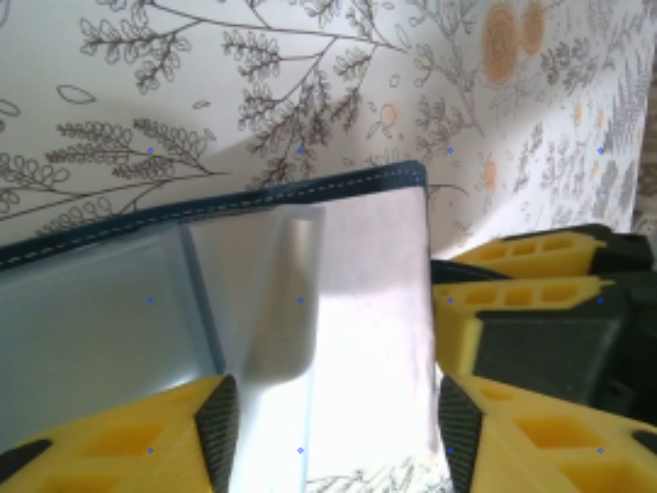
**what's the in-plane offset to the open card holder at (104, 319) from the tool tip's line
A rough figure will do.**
Left 6 centimetres, up 1 centimetre

